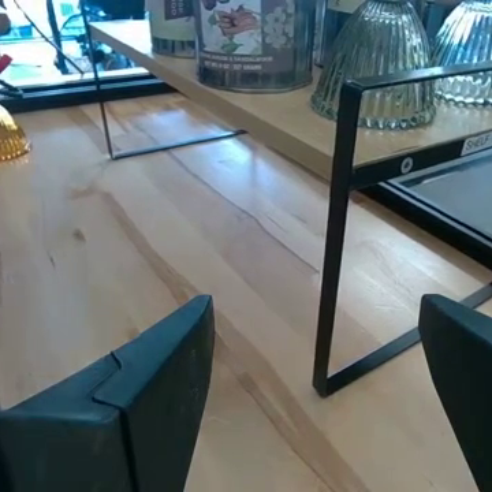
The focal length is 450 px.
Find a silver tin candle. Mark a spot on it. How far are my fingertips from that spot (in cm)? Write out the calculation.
Where the fingertips would meet: at (328, 323), depth ≈ 10.9 cm
Silver tin candle: at (254, 33), depth ≈ 24.5 cm
Forward = object depth − fingertip depth = 24.5 − 10.9 = 13.6 cm
Right of the fingertips ≈ -2.7 cm
Down from the fingertips ≈ -13.7 cm
Distance = √(forward² + right² + down²) = √(13.6² + (-2.7)² + (-13.7)²) = 19.5 cm
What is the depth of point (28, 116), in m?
0.64
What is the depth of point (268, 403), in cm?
26.0
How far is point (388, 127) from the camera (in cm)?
21.8
